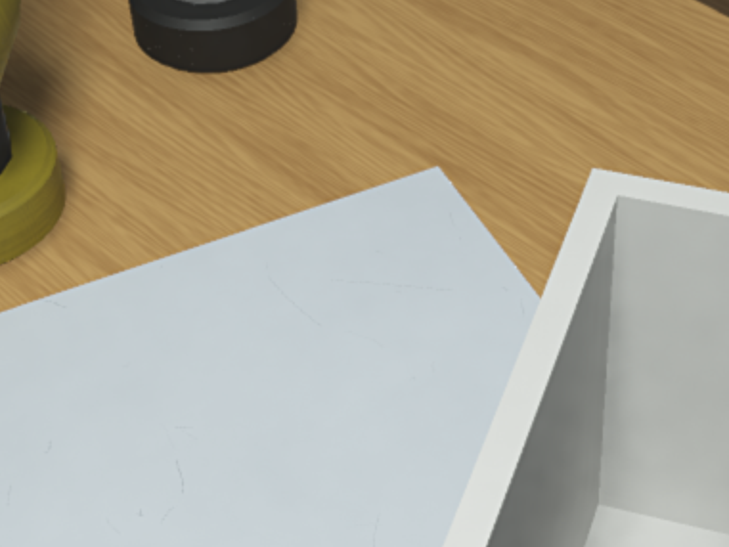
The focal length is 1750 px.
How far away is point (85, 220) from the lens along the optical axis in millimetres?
861

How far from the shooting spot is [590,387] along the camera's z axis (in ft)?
2.05

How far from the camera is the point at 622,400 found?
66.5cm

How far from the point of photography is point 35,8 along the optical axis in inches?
39.23

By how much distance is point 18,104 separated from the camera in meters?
0.93
